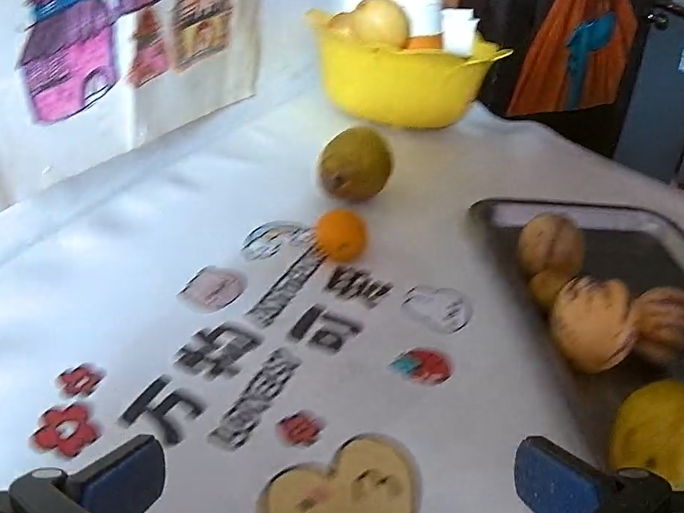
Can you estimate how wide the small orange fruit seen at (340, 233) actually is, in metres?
0.033 metres
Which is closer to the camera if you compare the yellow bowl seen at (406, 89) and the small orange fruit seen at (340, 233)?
the small orange fruit
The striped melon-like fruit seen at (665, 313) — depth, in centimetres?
27.8 centimetres
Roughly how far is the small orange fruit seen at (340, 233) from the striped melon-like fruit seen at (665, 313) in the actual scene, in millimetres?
202 millimetres
